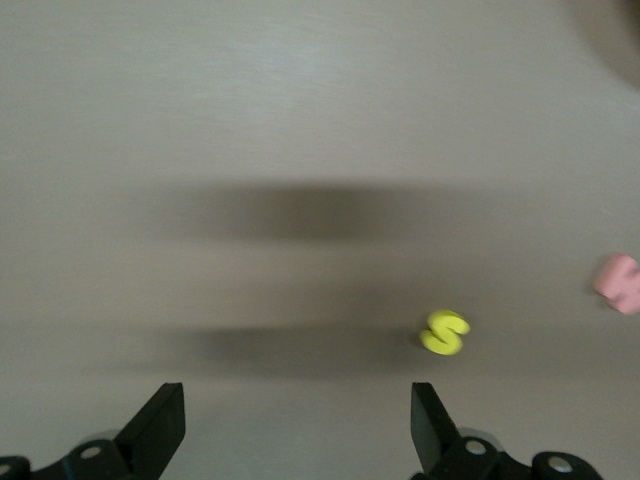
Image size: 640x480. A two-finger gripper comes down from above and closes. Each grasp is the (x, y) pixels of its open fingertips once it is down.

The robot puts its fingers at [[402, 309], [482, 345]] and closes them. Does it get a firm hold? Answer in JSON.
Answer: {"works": true}

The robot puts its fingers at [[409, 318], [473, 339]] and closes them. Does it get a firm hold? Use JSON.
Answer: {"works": true}

